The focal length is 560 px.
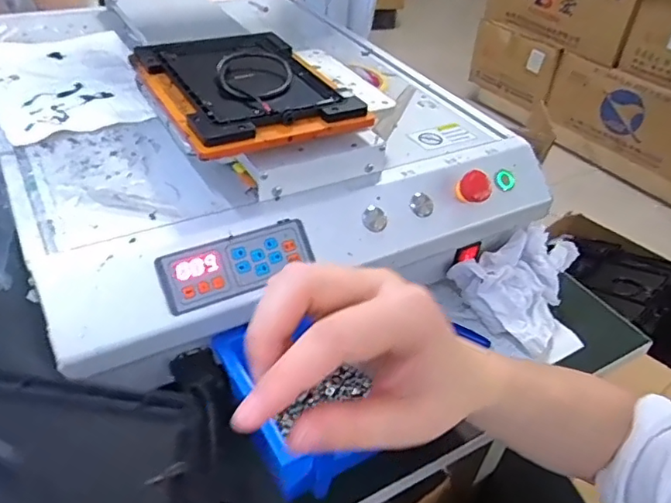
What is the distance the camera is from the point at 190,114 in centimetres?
43.5

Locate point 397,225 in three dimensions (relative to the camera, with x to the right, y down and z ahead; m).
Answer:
(0.054, -0.022, 0.478)

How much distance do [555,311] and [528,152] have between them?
0.555ft

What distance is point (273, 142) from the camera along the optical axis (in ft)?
1.406

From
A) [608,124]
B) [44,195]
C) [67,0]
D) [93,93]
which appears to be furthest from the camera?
[608,124]

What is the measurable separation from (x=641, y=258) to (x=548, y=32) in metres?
1.549

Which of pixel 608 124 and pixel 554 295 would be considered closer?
pixel 554 295

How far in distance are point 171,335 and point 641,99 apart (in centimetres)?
244.2

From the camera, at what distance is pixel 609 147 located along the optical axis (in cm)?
248.7

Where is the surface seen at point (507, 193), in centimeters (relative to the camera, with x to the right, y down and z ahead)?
(16.6, -5.6, 53.6)

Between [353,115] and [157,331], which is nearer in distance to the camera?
[157,331]

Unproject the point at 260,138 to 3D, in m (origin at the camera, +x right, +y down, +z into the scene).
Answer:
(-0.057, -0.087, 0.426)

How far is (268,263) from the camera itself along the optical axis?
0.421 m

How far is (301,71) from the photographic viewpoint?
1.678 ft

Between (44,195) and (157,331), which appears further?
(44,195)

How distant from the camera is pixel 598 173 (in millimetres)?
2578

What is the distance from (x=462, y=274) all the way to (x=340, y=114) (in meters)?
0.204

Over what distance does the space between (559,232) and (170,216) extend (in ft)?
4.667

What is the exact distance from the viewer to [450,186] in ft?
1.670

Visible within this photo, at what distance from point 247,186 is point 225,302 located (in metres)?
0.106

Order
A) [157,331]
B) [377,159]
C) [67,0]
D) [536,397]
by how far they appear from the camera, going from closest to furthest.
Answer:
[536,397]
[157,331]
[377,159]
[67,0]

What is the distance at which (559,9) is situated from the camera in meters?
2.512

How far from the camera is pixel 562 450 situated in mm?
382
